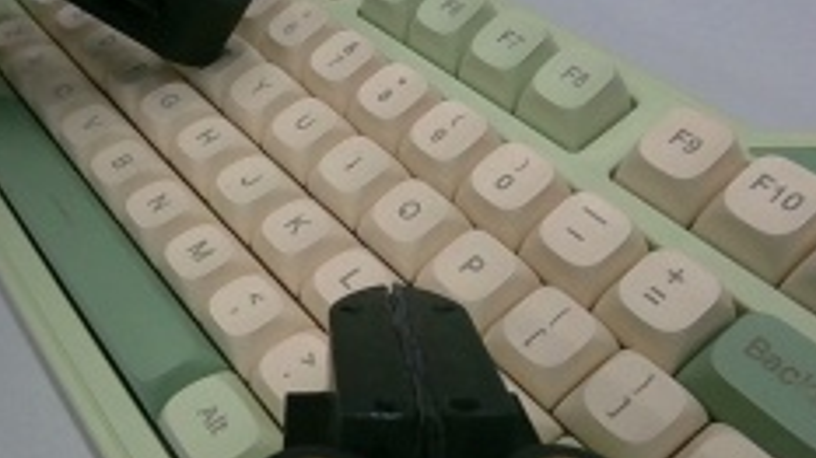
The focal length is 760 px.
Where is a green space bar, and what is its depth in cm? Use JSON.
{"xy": [162, 354], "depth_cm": 14.9}
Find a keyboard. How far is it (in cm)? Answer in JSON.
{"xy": [772, 316], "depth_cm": 12.2}
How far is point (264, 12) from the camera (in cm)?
20.0
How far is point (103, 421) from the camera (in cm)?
15.0
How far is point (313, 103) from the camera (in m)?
0.178
